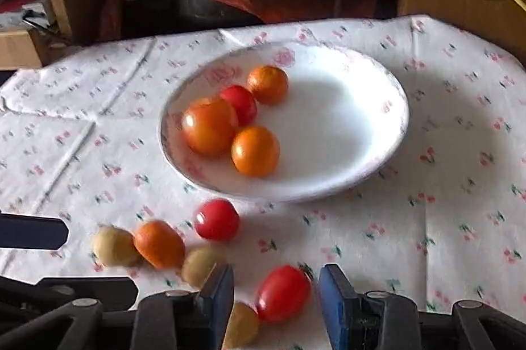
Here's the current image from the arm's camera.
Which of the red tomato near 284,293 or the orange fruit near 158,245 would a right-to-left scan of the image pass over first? the red tomato
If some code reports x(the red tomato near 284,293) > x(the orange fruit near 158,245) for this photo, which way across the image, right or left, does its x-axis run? right
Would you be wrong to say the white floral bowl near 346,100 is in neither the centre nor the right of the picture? yes
